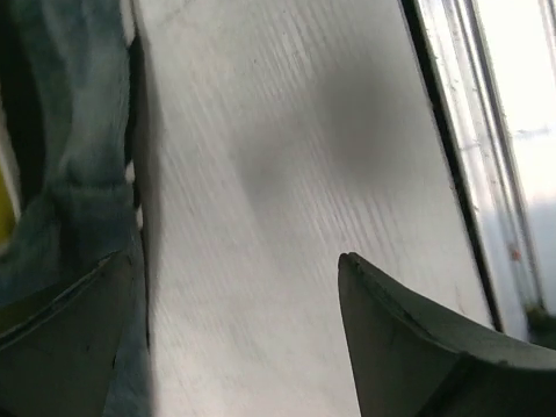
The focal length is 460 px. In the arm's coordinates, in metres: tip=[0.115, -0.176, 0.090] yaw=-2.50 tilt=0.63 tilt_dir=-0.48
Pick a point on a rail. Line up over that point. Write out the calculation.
Rail: pixel (510, 98)
Where the gripper would land: (288, 199)
Error right in the image ~ 0.085 m
Error up in the image ~ 0.050 m
Image right, in the arm's axes = (cos(yaw), sin(yaw)) = (cos(-2.50), sin(-2.50)) = (-0.801, -0.598)
Image up, in the arm's axes = (-sin(yaw), cos(yaw)) = (0.598, -0.801)
Move = error right * image right + error up * image up = 0.085 * (-0.801, -0.598) + 0.050 * (0.598, -0.801) = (-0.038, -0.091) m
New position = tip + move = (0.115, -0.176) + (-0.038, -0.091) = (0.077, -0.267) m
Distance to move = sqrt((-0.038)**2 + (-0.091)**2) = 0.099 m
Lined up before the move (within 0.02 m)? 0.099 >= 0.02, so no
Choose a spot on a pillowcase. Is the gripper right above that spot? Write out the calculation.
Pillowcase: pixel (80, 135)
Where the gripper would land: (288, 199)
Error right in the image ~ -0.095 m
Error up in the image ~ 0.028 m
Image right, in the arm's axes = (cos(yaw), sin(yaw)) = (cos(-2.50), sin(-2.50)) = (-0.801, -0.598)
Image up, in the arm's axes = (-sin(yaw), cos(yaw)) = (0.598, -0.801)
Move = error right * image right + error up * image up = -0.095 * (-0.801, -0.598) + 0.028 * (0.598, -0.801) = (0.093, 0.034) m
New position = tip + move = (0.115, -0.176) + (0.093, 0.034) = (0.208, -0.142) m
Distance to move = sqrt(0.093**2 + 0.034**2) = 0.099 m
Lined up (within 0.02 m)? 0.099 >= 0.02, so no
